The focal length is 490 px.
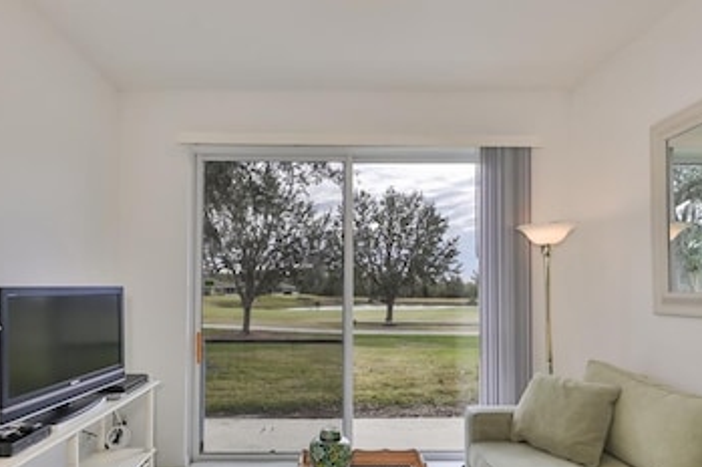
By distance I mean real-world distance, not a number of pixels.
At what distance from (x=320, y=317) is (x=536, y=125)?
2.07 metres

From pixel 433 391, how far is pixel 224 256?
6.07ft

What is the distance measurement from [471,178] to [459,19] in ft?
4.22

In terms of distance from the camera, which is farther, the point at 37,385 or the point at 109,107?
the point at 109,107

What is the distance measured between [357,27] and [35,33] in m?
1.65

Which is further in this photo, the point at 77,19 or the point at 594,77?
the point at 594,77

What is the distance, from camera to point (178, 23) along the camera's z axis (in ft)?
8.90

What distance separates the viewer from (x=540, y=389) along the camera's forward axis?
2.56 metres

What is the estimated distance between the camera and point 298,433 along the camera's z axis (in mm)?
3483

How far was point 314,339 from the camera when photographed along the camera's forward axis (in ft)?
11.6

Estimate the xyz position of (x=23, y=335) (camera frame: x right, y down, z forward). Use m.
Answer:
(-1.40, 0.44, 1.99)

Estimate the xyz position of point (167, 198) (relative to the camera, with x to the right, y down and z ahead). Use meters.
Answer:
(-1.33, -0.23, 3.52)

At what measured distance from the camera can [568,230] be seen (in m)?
3.19

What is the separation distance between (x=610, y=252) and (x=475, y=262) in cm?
87

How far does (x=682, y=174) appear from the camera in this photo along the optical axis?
259 centimetres

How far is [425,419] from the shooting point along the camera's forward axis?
3.61 m

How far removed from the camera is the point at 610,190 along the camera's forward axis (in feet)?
10.5

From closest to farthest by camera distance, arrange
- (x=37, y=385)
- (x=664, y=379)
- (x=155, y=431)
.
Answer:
(x=37, y=385)
(x=664, y=379)
(x=155, y=431)

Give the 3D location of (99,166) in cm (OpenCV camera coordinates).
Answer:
(-166, -42, 319)

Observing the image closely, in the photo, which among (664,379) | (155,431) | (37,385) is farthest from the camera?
(155,431)

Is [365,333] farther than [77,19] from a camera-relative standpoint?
Yes

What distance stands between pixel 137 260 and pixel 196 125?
1.05m

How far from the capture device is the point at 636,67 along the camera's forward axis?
3.00 meters
